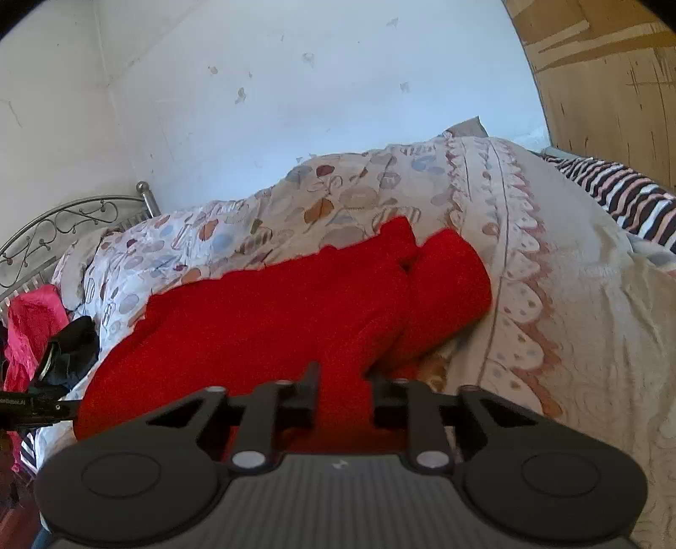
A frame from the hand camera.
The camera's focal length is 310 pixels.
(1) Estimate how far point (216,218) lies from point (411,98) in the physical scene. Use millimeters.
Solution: That's roughly 1019 millimeters.
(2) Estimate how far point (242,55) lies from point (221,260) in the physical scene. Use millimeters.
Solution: That's roughly 1301 millimeters.
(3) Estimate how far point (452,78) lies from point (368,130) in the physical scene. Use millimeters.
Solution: That's roughly 462 millimeters.
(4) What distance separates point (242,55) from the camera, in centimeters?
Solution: Somewhere near 118.8 centimeters.
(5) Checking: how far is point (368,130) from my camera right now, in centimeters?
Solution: I'd estimate 128.2 centimeters.
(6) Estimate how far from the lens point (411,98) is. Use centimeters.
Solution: Close to 115.3 centimeters.
